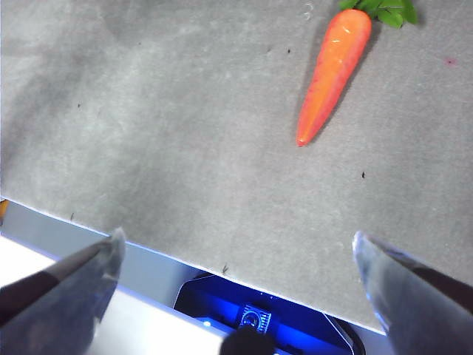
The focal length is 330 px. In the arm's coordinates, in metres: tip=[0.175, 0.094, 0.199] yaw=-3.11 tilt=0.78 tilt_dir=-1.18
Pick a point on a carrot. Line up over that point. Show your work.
Carrot: pixel (347, 35)
Going straight down, the gripper lands at: (308, 273)
Error right in the picture ≈ 0.055 m
Error up in the picture ≈ 0.215 m
Picture right, in the arm's axes = (cos(yaw), sin(yaw)) = (cos(-3.11), sin(-3.11)) = (-1.000, -0.032)
Picture up, in the arm's axes = (-sin(yaw), cos(yaw)) = (0.032, -1.000)
Move = error right × picture right + error up × picture up = 0.055 × (-1.000, -0.032) + 0.215 × (0.032, -1.000) = (-0.048, -0.217) m
New position = tip + move = (0.175, 0.094) + (-0.048, -0.217) = (0.127, -0.123) m
Length of the move = √((-0.048)² + (-0.217)²) = 0.222 m
Lined up already (within 0.02 m)? 0.222 ≥ 0.02, so no
